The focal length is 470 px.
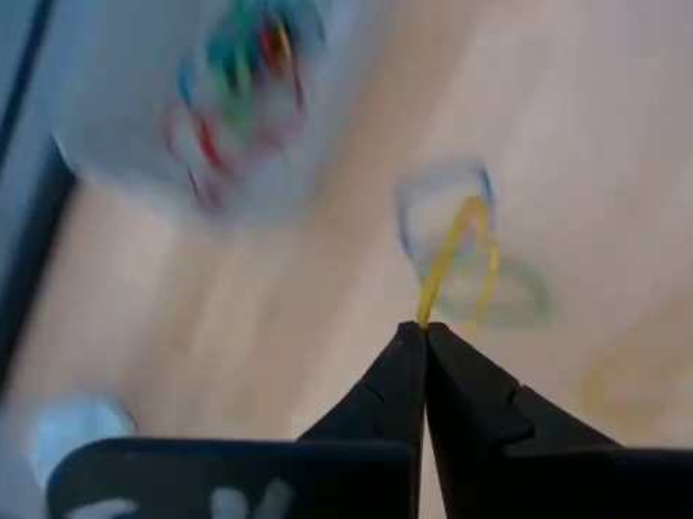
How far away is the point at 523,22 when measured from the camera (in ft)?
0.879

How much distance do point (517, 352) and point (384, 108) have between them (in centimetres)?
17.0

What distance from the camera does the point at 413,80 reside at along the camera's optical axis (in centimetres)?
28.9

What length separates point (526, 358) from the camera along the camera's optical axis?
26.7cm

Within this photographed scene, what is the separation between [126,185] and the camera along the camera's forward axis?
0.878 feet

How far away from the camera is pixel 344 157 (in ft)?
0.996

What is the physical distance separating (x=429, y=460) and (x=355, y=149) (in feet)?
0.660

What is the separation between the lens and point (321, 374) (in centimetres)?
30.9

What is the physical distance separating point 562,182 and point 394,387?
230 millimetres

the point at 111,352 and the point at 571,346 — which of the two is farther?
the point at 111,352

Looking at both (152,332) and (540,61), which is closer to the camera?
(540,61)

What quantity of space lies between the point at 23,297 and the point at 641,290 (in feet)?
1.468

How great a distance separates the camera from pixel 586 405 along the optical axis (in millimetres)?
257

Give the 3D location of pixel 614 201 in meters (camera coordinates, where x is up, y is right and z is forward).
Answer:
(0.032, 0.149, 0.253)

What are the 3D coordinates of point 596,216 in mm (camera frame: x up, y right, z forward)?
(24, 140, 255)

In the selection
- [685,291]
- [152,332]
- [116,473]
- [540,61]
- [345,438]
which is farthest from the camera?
[152,332]

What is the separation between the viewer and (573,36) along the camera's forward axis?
259 millimetres

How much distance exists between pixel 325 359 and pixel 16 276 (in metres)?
0.268

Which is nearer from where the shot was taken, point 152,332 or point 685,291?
point 685,291

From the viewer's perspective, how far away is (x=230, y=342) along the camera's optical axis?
1.086 ft

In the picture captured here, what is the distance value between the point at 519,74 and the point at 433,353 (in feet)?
0.774

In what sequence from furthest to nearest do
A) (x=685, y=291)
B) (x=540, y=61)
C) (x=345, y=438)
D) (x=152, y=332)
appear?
(x=152, y=332) → (x=540, y=61) → (x=685, y=291) → (x=345, y=438)

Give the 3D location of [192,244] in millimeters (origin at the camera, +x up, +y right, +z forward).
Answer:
(11, -110, 341)
